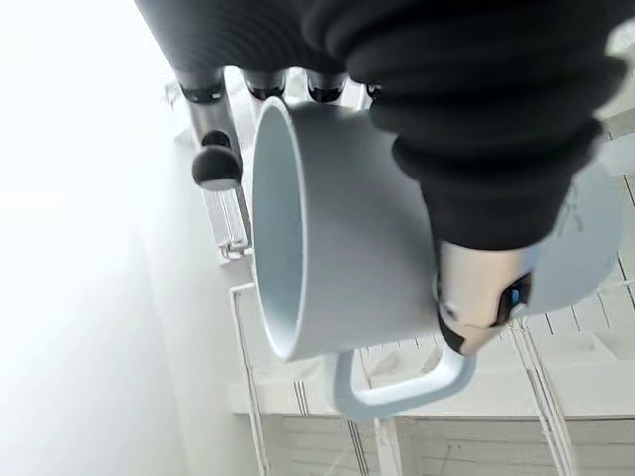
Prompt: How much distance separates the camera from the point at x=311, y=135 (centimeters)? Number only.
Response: 8.6

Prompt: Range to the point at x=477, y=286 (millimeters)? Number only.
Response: 76

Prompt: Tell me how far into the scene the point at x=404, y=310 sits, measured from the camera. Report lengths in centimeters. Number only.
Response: 9.4

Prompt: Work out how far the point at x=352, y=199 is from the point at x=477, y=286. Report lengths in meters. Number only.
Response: 0.039

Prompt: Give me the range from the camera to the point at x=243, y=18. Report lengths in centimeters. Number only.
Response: 6.5

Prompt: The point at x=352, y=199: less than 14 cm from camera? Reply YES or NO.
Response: YES

